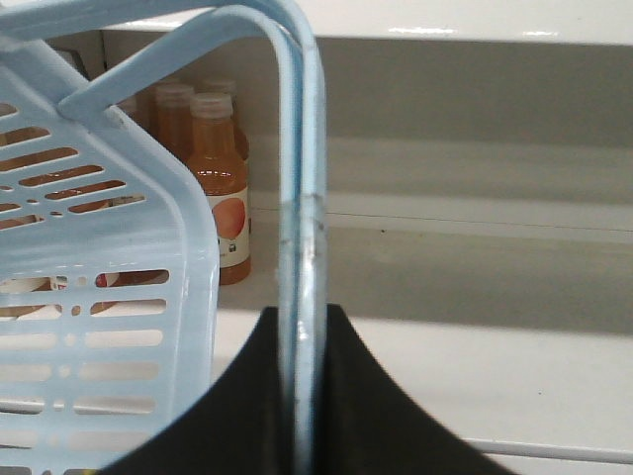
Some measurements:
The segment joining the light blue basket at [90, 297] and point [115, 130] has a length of 5.6 inches.
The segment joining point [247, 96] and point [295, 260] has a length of 19.3 inches.
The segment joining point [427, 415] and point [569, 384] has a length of 15.2 inches.
